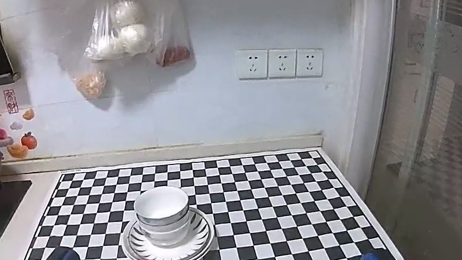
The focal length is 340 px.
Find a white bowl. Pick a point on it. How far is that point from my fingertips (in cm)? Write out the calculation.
Where the fingertips would meet: pixel (221, 246), depth ≈ 12.9 cm
White bowl: pixel (159, 205), depth ≈ 65.2 cm
Forward = object depth - fingertip depth = 65.2 - 12.9 = 52.3 cm
Right of the fingertips ≈ -11.8 cm
Down from the fingertips ≈ 6.6 cm
Total distance = sqrt(forward^2 + right^2 + down^2) = sqrt(52.3^2 + (-11.8)^2 + 6.6^2) = 54.0 cm
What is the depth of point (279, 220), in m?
0.774
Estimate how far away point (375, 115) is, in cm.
85.3
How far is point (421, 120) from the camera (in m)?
0.696
